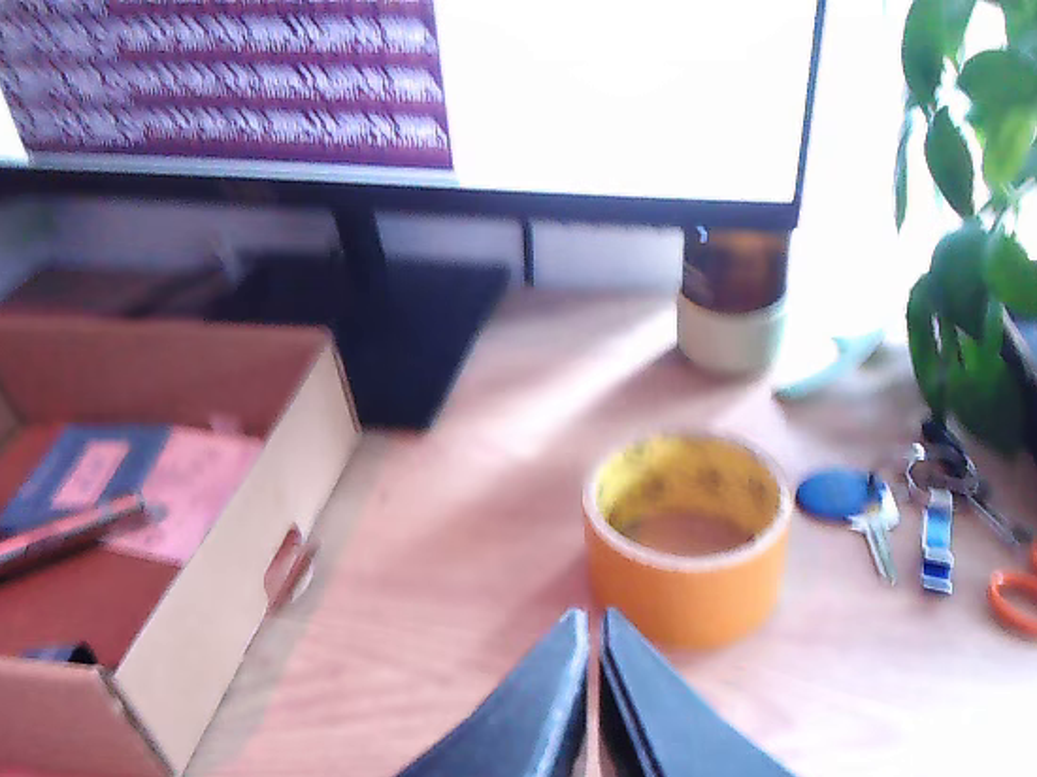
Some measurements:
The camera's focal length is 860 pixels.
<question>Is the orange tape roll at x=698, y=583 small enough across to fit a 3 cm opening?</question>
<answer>Nope.</answer>
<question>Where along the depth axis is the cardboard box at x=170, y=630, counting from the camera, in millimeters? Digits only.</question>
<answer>313</answer>
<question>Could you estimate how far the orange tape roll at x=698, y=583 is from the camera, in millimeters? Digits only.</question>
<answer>339</answer>
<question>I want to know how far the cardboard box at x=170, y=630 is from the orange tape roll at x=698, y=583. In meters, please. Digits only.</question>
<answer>0.198</answer>
